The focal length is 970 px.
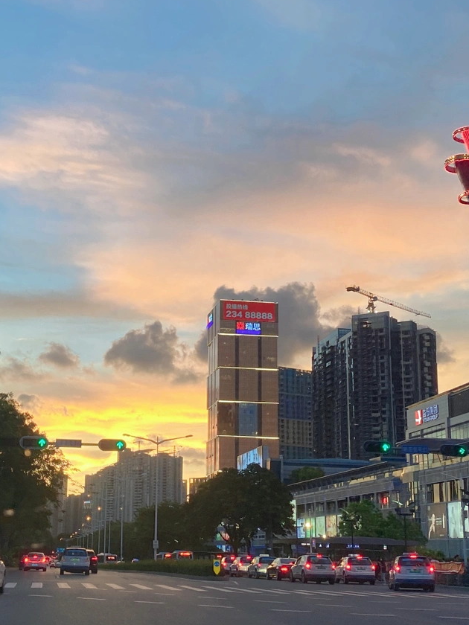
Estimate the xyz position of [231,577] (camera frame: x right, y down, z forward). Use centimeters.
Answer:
(-22, 1882, 6911)

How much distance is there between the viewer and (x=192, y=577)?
6670 cm

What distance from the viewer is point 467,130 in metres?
50.3

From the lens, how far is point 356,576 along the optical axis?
5522 cm

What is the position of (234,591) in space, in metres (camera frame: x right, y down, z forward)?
(-0.03, 10.27, 35.70)

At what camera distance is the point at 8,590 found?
99.6ft

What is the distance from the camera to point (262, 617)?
2038 centimetres

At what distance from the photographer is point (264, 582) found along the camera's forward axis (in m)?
53.8

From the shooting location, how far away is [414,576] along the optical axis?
41495 mm

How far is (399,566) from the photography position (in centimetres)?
4199

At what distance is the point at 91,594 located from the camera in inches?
1123

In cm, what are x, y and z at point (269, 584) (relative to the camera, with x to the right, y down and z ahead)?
(176, 1410, 5049)
